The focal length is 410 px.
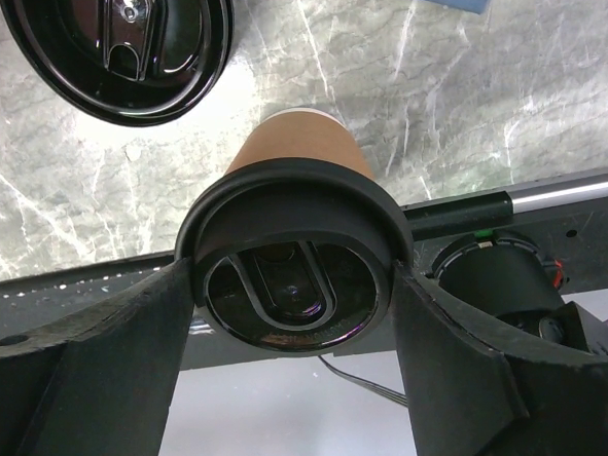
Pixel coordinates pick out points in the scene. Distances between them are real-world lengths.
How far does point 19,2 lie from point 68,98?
3.8cm

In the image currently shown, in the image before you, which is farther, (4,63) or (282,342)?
(4,63)

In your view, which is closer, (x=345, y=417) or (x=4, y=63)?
(x=4, y=63)

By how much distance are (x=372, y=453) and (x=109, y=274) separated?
0.331 m

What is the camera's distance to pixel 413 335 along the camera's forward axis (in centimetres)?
11.5

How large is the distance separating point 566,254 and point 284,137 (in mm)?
197

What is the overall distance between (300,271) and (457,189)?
13.5 centimetres

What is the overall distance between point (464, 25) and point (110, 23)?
0.517 feet

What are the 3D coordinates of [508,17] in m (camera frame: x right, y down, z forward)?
(0.093, -0.096, 0.180)

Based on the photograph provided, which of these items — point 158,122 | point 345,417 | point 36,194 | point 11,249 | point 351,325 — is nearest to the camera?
point 351,325

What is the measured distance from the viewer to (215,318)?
6.08 inches

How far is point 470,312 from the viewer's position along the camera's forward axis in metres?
0.095

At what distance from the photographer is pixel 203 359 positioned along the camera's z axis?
1.127 ft

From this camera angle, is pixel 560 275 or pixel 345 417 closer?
pixel 560 275

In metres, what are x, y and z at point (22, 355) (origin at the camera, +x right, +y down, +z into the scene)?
(-0.043, 0.020, 0.062)

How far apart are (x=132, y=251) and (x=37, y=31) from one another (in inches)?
5.92

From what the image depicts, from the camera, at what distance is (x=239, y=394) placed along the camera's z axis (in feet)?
1.237

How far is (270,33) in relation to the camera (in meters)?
0.189

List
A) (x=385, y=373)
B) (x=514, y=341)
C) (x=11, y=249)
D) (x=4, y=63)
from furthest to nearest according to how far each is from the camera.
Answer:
(x=385, y=373) → (x=11, y=249) → (x=4, y=63) → (x=514, y=341)

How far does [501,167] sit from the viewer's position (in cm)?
22.6

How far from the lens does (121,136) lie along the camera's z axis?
0.740 feet

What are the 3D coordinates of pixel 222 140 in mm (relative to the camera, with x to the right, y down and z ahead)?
(-45, -49, 224)

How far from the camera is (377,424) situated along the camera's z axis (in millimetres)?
398
